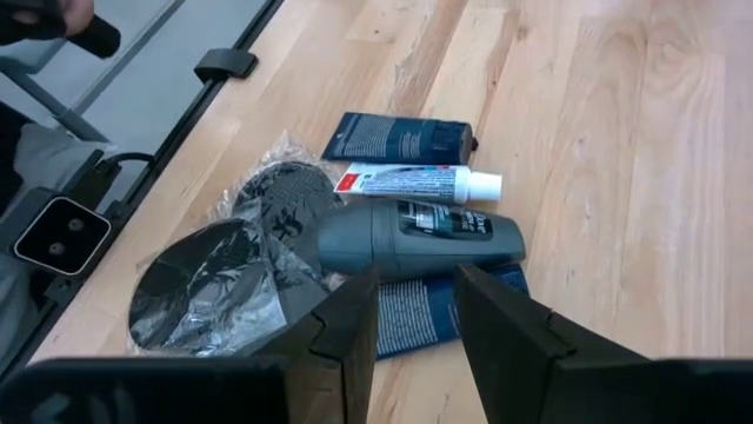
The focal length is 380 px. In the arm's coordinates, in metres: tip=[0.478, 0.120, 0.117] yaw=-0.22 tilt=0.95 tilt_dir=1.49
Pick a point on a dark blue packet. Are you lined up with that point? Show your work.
Dark blue packet: at (374, 139)
Where the gripper would land if lowered straight down: (439, 362)
Error right in the picture: about -0.029 m
Error up in the picture: about 0.140 m
Picture right, in the arm's axes = (cos(yaw), sin(yaw)) = (cos(-0.22), sin(-0.22)) = (0.976, -0.218)
Picture up, in the arm's axes = (-sin(yaw), cos(yaw)) = (0.218, 0.976)
Move = error right * picture right + error up * picture up = -0.029 * (0.976, -0.218) + 0.140 * (0.218, 0.976) = (0.002, 0.143) m
New position = tip + move = (0.478, 0.120) + (0.002, 0.143) = (0.480, 0.263) m
Distance to move = sqrt(0.002^2 + 0.143^2) = 0.143 m
Lined up (within 0.02 m)? 0.143 >= 0.02, so no
